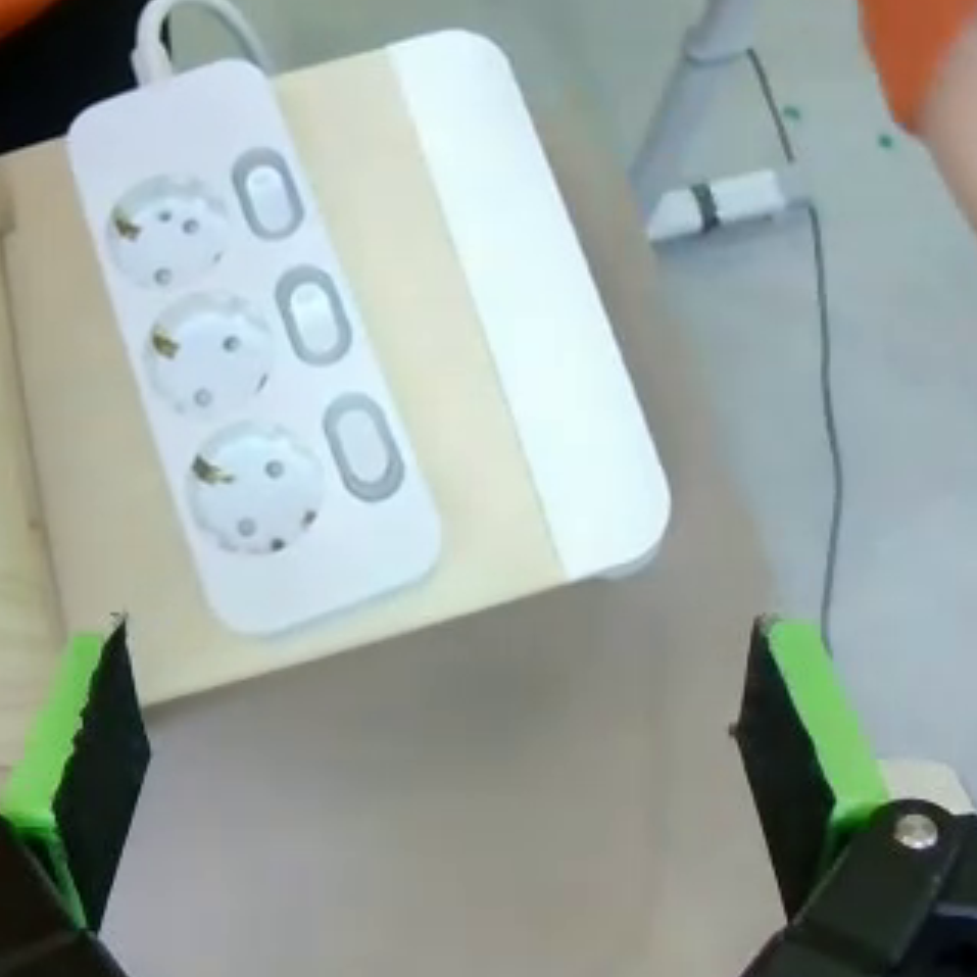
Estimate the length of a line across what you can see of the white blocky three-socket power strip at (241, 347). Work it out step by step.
True span: about 6.8 cm
Opposite edges: (139, 382), (357, 309)
Apparent span = sqrt((357 - 139)^2 + (382 - 309)^2) = 230 px
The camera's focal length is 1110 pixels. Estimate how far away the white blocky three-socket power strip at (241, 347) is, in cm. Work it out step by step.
Distance = focal length * true span / apparent span = 1110 * 6.8 / 230 = 32.8 cm
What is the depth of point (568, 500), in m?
0.343
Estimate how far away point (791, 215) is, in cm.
142.0
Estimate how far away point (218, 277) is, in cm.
32.7
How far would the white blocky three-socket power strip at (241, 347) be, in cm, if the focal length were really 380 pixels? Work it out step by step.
Distance = focal length * true span / apparent span = 380 * 6.8 / 230 = 11.2 cm
